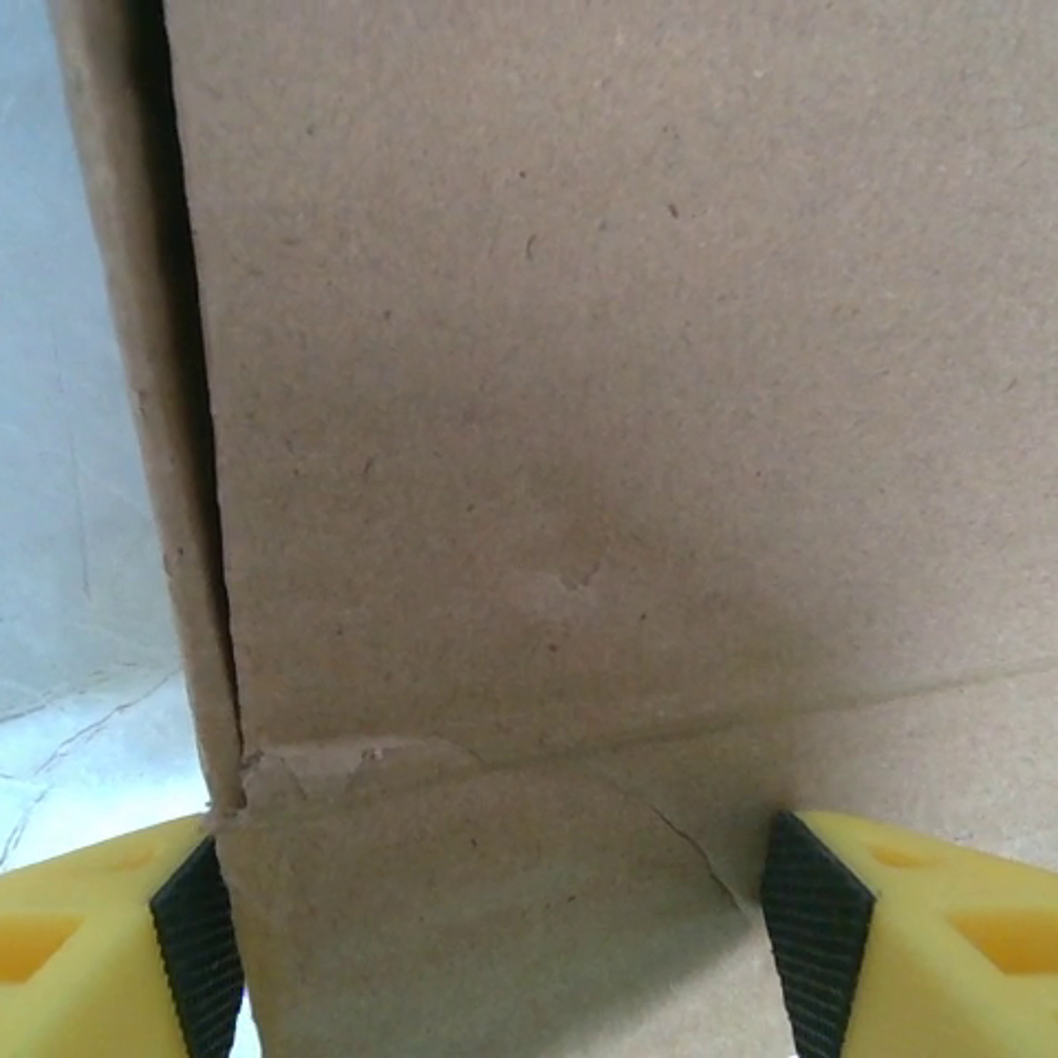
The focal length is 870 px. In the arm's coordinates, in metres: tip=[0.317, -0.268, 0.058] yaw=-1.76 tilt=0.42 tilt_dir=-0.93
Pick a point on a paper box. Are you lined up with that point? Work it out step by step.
Paper box: at (691, 441)
Going straight down, the gripper lands at: (508, 859)
Error right in the image ≈ 0.015 m
Error up in the image ≈ 0.045 m
Image right, in the arm's axes = (cos(yaw), sin(yaw)) = (cos(-1.76), sin(-1.76)) = (-0.188, -0.982)
Image up, in the arm's axes = (-sin(yaw), cos(yaw)) = (0.982, -0.188)
Move = error right × image right + error up × image up = 0.015 × (-0.188, -0.982) + 0.045 × (0.982, -0.188) = (0.041, -0.023) m
New position = tip + move = (0.317, -0.268) + (0.041, -0.023) = (0.358, -0.291) m
Distance to move = √(0.041² + (-0.023)²) = 0.047 m
Lined up (within 0.02 m)? 0.047 ≥ 0.02, so no
